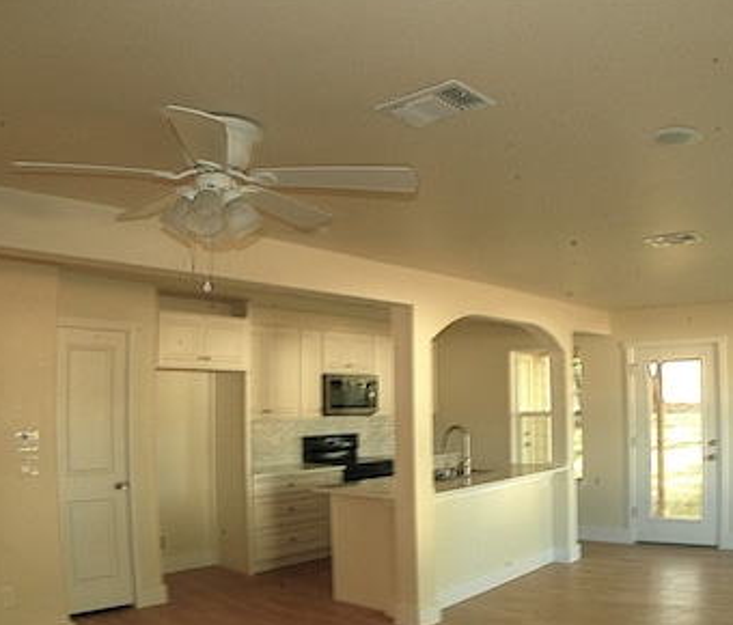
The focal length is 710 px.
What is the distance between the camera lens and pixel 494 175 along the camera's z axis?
3.14 m

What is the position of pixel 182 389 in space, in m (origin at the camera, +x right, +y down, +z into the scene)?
(-1.81, 0.76, 6.96)

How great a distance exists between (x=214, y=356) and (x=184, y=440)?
108 centimetres

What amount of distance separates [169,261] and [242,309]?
292cm

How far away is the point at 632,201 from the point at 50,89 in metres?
2.69

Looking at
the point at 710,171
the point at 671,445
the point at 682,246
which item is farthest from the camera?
the point at 671,445

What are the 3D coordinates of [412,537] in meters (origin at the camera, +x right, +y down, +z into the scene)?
(0.33, 1.62, 5.02)

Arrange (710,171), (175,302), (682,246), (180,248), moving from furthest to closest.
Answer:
(175,302)
(682,246)
(180,248)
(710,171)

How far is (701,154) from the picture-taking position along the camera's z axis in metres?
2.91

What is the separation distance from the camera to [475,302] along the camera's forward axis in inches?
235

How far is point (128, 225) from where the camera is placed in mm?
3726

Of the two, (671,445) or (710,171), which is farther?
(671,445)

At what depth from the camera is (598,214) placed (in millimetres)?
3828

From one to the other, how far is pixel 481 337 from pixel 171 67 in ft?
23.0

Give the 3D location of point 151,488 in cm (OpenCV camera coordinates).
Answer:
(-172, 142, 564)

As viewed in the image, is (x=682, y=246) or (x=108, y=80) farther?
(x=682, y=246)

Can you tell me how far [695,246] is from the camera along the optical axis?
4704 millimetres

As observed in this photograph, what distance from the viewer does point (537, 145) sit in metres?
2.77

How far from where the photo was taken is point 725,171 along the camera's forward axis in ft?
10.3

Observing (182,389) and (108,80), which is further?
(182,389)

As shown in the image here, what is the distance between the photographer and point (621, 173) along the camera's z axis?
10.3 ft

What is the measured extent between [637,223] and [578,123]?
1673mm

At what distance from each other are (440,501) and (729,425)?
3.83 m
